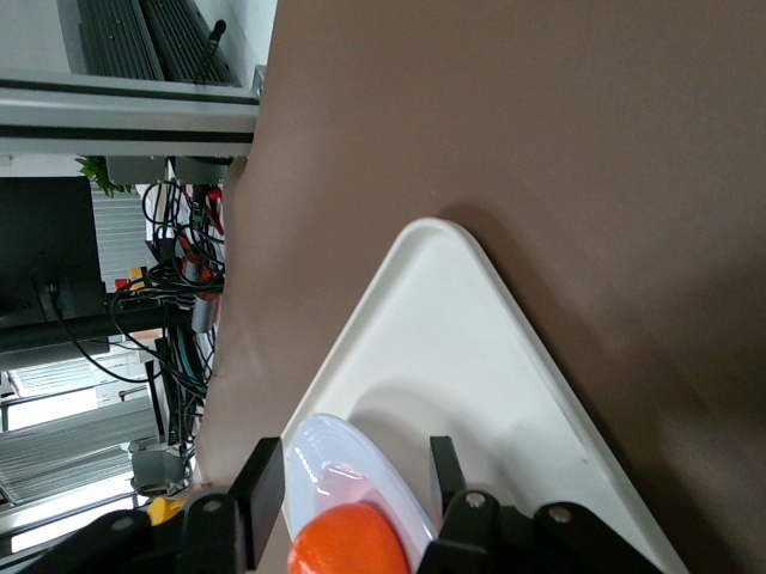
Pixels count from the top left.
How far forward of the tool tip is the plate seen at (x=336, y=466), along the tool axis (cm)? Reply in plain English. Measured along the approach axis, the fingertips are short of the plate seen at (x=336, y=466) by 8.6 centimetres.
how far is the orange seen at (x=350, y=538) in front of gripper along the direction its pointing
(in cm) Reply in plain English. Measured along the approach axis, the fingertips are short of the orange seen at (x=350, y=538) by 6.8 centimetres.
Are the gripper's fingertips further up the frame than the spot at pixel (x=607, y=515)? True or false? True.
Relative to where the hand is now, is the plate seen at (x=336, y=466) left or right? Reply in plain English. The side of the gripper that the plate seen at (x=336, y=466) is on is the left.
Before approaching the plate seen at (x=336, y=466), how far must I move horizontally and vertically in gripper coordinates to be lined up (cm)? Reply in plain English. To line the gripper up with the plate seen at (x=336, y=466) in its own frame, it should move 1.5 centimetres left and 4.9 centimetres down.
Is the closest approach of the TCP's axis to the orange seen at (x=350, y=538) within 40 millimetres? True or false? false
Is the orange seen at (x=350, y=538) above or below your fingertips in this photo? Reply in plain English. The orange seen at (x=350, y=538) appears below the fingertips in the photo.
